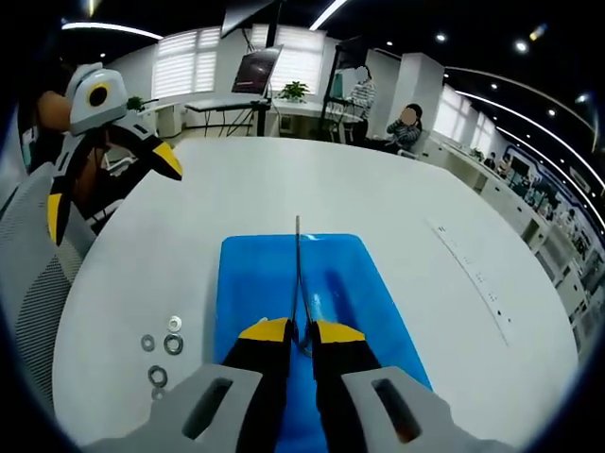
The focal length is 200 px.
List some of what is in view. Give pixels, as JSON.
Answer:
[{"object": "thin metal tweezers", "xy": [298, 268]}]

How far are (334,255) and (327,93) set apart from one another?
1.844m

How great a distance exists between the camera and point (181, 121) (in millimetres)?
3157

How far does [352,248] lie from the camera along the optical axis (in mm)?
181

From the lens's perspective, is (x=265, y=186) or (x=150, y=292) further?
(x=265, y=186)

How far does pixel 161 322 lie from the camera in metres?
0.131

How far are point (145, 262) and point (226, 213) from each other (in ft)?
0.435

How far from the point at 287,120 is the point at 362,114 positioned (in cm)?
151.5

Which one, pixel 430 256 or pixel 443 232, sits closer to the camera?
pixel 430 256

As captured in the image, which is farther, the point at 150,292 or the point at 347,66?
the point at 347,66

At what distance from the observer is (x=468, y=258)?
0.884 ft

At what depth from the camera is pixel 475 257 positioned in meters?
0.275

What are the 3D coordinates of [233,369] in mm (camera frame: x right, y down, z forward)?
(-25, 49, 54)

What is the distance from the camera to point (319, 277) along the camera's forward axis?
200 millimetres

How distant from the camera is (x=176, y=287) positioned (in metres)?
0.163

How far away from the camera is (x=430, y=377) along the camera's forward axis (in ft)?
0.394

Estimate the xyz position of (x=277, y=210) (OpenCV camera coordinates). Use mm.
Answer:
(-39, -28, 288)

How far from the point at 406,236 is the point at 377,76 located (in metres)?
4.713
